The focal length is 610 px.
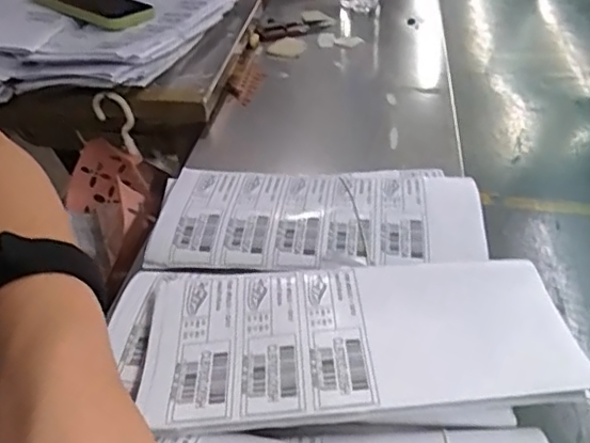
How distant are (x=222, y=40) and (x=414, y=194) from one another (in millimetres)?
402

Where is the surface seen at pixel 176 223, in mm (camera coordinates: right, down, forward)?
(-95, 2, 495)

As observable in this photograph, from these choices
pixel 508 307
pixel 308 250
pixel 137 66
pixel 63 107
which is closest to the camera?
pixel 508 307

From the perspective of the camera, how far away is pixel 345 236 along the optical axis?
0.47m

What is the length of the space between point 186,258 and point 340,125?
1.419ft

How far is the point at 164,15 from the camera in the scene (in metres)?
0.75

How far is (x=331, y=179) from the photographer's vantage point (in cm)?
53.4

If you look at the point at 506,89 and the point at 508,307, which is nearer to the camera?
the point at 508,307

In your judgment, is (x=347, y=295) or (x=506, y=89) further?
(x=506, y=89)

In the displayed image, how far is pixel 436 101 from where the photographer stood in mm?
697

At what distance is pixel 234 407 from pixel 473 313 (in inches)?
6.49

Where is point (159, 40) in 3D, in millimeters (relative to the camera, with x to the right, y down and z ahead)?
(-146, -195, 667)

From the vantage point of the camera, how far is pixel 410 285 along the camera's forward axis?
421 mm

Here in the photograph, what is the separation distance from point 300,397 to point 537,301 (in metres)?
0.17

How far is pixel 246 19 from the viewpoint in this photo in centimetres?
85.7

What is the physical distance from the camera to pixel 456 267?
0.43 m

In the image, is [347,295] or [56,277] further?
[347,295]

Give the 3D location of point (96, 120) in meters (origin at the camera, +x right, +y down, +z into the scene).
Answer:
(-0.221, -0.113, 0.692)

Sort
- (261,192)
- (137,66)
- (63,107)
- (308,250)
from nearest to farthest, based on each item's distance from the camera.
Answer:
1. (308,250)
2. (261,192)
3. (137,66)
4. (63,107)

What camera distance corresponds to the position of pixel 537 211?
1.873ft

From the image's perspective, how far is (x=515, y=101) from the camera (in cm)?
83.6

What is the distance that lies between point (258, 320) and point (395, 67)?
0.65 m

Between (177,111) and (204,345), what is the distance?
0.35 meters
